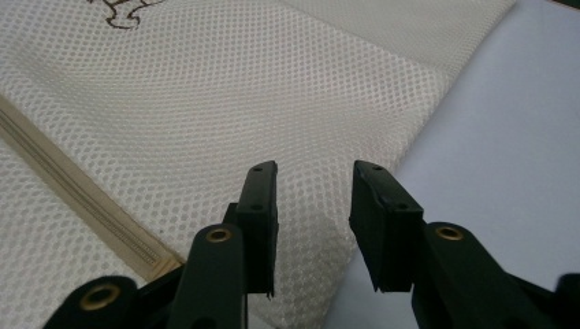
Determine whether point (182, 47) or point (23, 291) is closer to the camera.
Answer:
It's point (23, 291).
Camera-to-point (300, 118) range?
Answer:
I'd estimate 18.9 centimeters.
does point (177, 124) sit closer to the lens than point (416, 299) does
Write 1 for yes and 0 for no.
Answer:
0
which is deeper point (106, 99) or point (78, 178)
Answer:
Point (106, 99) is deeper.
